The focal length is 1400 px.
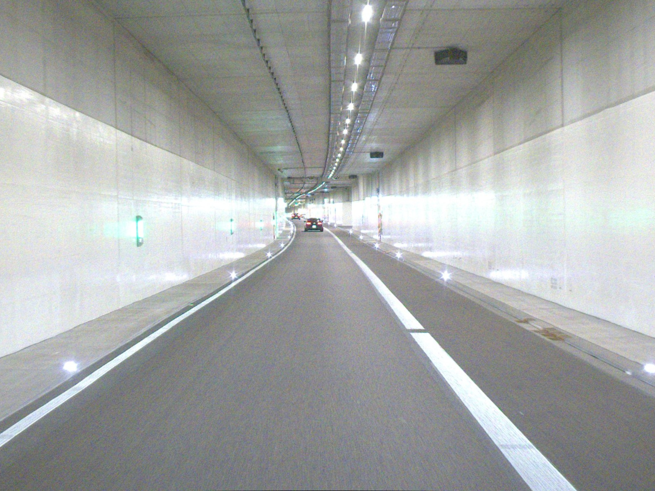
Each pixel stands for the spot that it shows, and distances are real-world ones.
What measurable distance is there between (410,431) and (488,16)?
14732 mm

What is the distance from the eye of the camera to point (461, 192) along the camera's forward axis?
45.9 m

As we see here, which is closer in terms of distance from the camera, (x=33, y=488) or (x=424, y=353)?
(x=33, y=488)

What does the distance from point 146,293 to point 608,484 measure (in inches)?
694

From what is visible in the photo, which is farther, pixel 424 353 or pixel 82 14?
pixel 82 14

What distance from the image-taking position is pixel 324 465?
8.92m

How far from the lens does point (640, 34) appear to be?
1834 cm

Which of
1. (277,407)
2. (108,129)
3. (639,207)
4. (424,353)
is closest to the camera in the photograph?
(277,407)

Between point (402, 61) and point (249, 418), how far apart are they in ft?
67.7

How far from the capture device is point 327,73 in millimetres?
32965

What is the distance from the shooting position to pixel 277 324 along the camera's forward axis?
20470 millimetres

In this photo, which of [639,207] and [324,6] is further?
[324,6]

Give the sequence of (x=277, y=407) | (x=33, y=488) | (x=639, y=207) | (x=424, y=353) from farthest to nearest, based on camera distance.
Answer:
(x=639, y=207)
(x=424, y=353)
(x=277, y=407)
(x=33, y=488)

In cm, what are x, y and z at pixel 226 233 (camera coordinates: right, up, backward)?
(-310, 38, -4317)

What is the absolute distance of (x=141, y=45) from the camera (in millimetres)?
25521

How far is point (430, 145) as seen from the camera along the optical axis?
61.7 m

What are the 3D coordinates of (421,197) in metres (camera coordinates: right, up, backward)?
(4.54, 2.29, -67.89)

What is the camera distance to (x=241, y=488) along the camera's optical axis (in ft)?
26.3

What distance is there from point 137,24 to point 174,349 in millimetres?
9022

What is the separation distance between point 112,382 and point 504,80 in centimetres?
2198

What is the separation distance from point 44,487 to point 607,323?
13.6 meters

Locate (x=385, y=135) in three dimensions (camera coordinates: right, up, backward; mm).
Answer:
(2399, 4514, -57847)

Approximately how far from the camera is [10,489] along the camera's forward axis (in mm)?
7970
